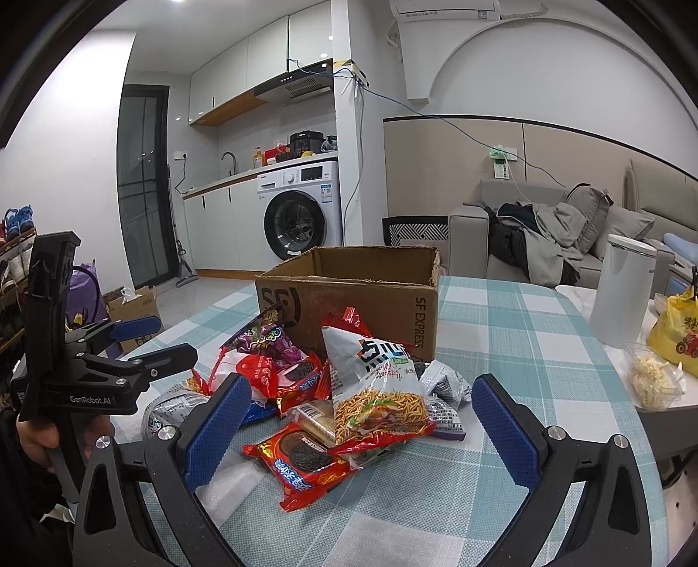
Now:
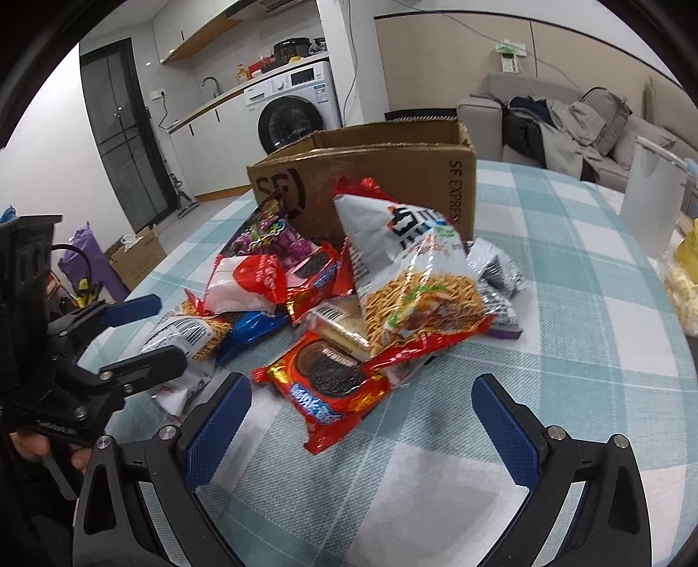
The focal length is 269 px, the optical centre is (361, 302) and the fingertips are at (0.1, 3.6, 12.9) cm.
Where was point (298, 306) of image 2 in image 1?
[285, 402]
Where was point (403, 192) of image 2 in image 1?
[378, 319]
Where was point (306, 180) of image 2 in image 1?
[302, 298]
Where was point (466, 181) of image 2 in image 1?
[429, 314]
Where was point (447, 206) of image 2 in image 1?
[413, 333]
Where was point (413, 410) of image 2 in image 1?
[369, 489]
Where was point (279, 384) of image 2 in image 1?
[265, 457]
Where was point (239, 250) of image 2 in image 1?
[241, 346]
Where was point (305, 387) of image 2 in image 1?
[285, 462]
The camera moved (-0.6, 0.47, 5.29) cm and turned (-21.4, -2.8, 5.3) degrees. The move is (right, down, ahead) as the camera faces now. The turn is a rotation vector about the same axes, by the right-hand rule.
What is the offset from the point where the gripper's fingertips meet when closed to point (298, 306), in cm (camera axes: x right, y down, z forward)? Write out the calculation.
Same point in image 1: (285, 402)
Lens distortion: too large to triangulate
Depth by eye ≈ 19.6 cm
Right of the camera ≈ -4.7 cm
Down from the camera ≈ 0.4 cm
From the fingertips = (right, down, depth) − fingertips = (-4.7, 0.4, 19.6) − (0.1, 3.6, 12.9) = (-4.8, -3.2, 6.7) cm
Is that point where the fingertips would close? no
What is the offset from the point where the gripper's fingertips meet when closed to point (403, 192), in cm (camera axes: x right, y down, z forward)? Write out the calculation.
Same point in image 1: (378, 319)
Lens distortion: too large to triangulate
Depth by eye ≈ 19.6 cm
Right of the camera ≈ 3.3 cm
Down from the camera ≈ -8.6 cm
From the fingertips = (right, down, depth) − fingertips = (3.3, -8.6, 19.6) − (0.1, 3.6, 12.9) = (3.2, -12.2, 6.7) cm
Is that point where the fingertips would close? no
